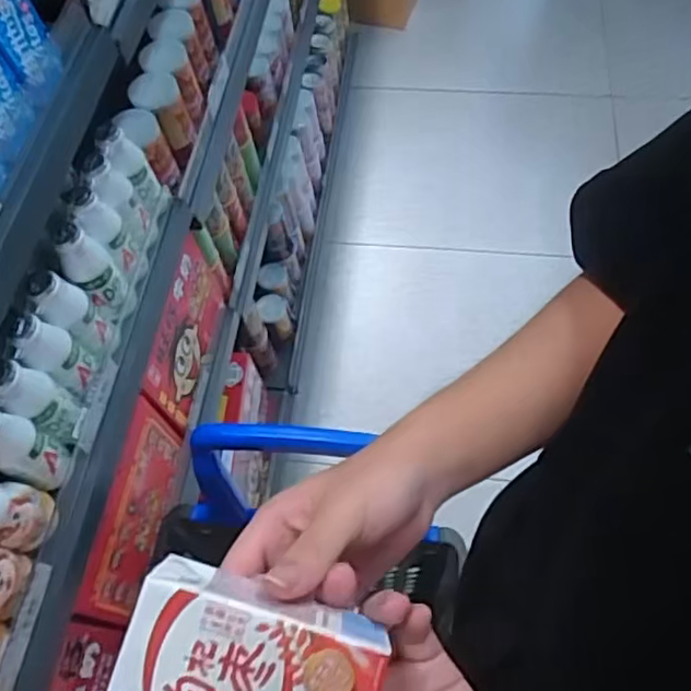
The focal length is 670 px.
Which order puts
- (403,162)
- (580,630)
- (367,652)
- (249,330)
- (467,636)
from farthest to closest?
(403,162) > (249,330) > (467,636) > (580,630) > (367,652)

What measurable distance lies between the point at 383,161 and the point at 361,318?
472 millimetres

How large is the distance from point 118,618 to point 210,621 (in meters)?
0.631

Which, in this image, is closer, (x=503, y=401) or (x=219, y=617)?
(x=219, y=617)

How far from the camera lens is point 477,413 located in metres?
0.396

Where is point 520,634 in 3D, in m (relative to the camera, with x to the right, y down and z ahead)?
(0.112, 0.178, 0.439)

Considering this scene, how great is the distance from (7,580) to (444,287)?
4.100 feet

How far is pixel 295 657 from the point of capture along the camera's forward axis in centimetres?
29.1

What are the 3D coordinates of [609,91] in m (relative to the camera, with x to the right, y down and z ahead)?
(0.768, -0.741, 1.855)

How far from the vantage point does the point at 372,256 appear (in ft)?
5.558

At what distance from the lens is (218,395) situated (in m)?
1.179

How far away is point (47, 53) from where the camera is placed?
586 mm

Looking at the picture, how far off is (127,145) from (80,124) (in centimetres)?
12.3

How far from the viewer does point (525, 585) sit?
446 mm

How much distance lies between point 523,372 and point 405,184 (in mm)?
1443

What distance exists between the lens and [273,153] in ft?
4.333

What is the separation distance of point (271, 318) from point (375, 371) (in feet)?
1.053

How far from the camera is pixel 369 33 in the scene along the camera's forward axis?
1883mm

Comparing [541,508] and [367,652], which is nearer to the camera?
[367,652]

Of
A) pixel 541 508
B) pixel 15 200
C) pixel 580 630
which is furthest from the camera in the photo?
pixel 15 200

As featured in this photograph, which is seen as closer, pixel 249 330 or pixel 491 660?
pixel 491 660

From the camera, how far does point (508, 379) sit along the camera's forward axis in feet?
1.335

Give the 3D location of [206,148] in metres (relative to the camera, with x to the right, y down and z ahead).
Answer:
(-0.207, -0.304, 1.002)
